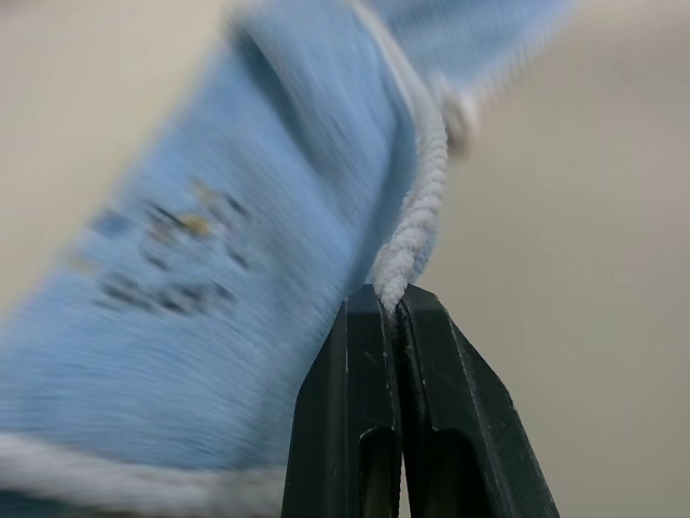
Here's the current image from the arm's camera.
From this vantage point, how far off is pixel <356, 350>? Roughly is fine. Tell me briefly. Maybe 7 cm.
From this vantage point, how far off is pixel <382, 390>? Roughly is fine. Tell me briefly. Maybe 6 cm.
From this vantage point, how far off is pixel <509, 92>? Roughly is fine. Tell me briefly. Maybe 18 cm.
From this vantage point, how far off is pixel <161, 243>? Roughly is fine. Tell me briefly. Maybe 13 cm.
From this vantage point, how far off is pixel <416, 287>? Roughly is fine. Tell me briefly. Maybe 9 cm.
